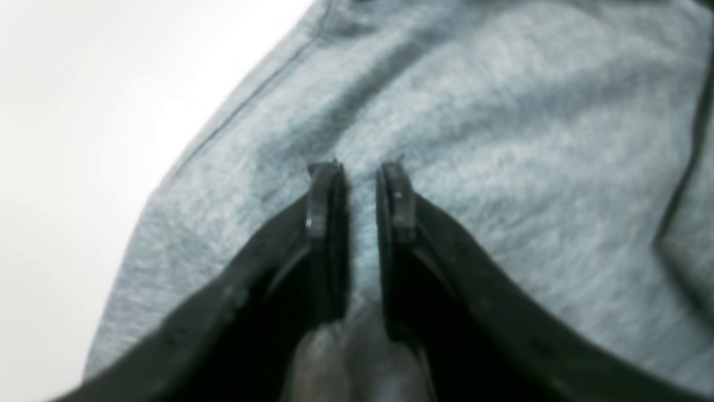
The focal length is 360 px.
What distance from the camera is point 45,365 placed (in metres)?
0.121

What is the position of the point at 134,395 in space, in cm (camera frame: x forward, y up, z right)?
(4.9, -2.7, -3.1)

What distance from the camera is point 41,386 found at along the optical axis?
0.398 feet

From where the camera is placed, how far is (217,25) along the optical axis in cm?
11.8

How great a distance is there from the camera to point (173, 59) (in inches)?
4.69

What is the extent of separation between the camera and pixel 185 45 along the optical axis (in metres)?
0.119

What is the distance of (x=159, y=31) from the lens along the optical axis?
121 mm

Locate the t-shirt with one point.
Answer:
[497, 138]

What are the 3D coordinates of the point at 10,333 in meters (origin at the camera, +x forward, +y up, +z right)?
(0.124, -0.046, -0.120)

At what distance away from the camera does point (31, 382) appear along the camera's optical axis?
12.2cm

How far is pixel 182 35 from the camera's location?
0.392ft
